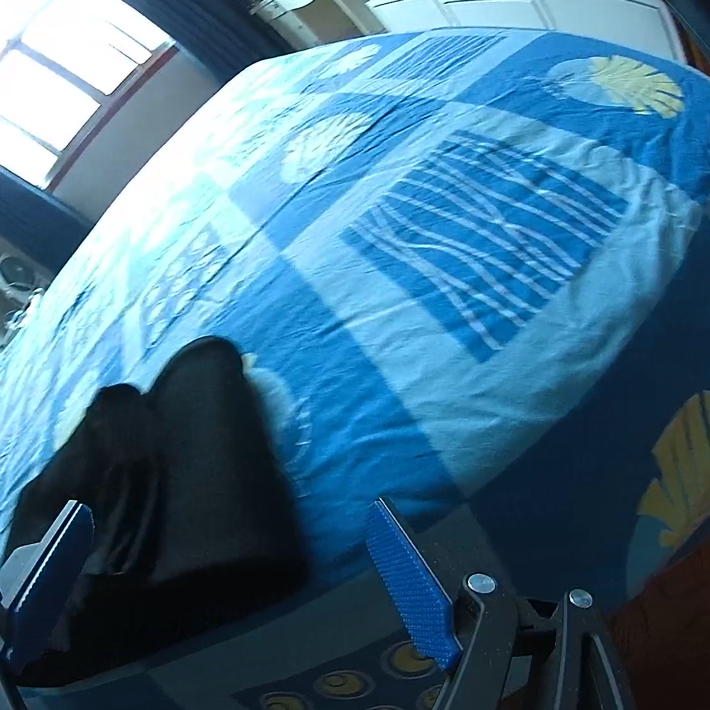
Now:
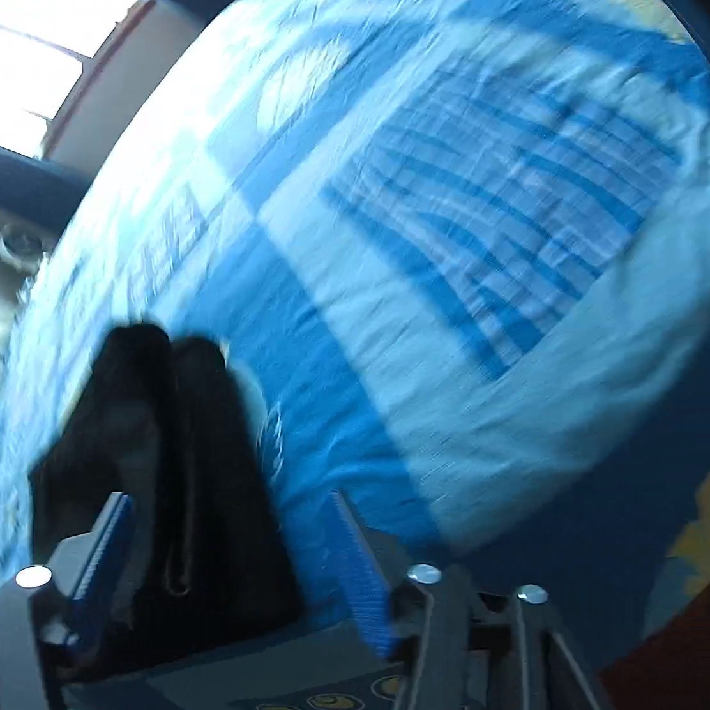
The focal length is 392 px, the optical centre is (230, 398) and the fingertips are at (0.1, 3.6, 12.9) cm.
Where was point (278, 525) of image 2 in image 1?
[300, 492]
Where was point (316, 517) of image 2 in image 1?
[340, 479]
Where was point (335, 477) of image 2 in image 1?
[358, 444]
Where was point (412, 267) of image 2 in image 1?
[419, 289]
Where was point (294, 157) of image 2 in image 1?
[317, 207]
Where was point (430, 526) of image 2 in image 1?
[441, 471]
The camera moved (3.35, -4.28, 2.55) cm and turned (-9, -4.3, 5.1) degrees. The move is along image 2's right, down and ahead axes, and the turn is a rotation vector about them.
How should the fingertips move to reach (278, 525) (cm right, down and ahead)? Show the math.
Same point in image 1: (300, 492)
Lens distortion: small
Corrected for the turn = (300, 492) rotated by (9, 4.3, -5.1) degrees = (334, 422)
Shift in y = 422 - 525 = -103 px
Pixels from centre = 422 - 398 = 24 px
Depth = (focal length · move down - pixels from centre · move ahead) / shift = (392 · (-4.28) - 24 · 2.55) / (-103) = (-1677.76 - 61.2) / (-103) = -1738.96 / (-103) = 16.9 cm
Right of the camera ≈ 2.2 cm
Down from the camera ≈ 5.7 cm
Offset = (right, down, depth) - fingertips = (2.2, 5.7, 16.9) - (0.1, 3.6, 12.9) = (2.1, 2.1, 4.0) cm
Between the fingers? no
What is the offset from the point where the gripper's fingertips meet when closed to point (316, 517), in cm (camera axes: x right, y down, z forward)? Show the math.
Same point in image 1: (340, 479)
Lens distortion: small
Corrected for the turn = (340, 479) rotated by (9, 4.3, -5.1) degrees = (374, 406)
Shift in y = 406 - 517 = -111 px
Pixels from centre = 406 - 398 = 8 px
Depth = (focal length · move down - pixels from centre · move ahead) / shift = (392 · (-4.28) - 8 · 2.55) / (-111) = (-1677.76 - 20.4) / (-111) = -1698.16 / (-111) = 15.3 cm
Right of the camera ≈ 3.5 cm
Down from the camera ≈ 4.9 cm
Offset = (right, down, depth) - fingertips = (3.5, 4.9, 15.3) - (0.1, 3.6, 12.9) = (3.4, 1.3, 2.4) cm
Between the fingers? no
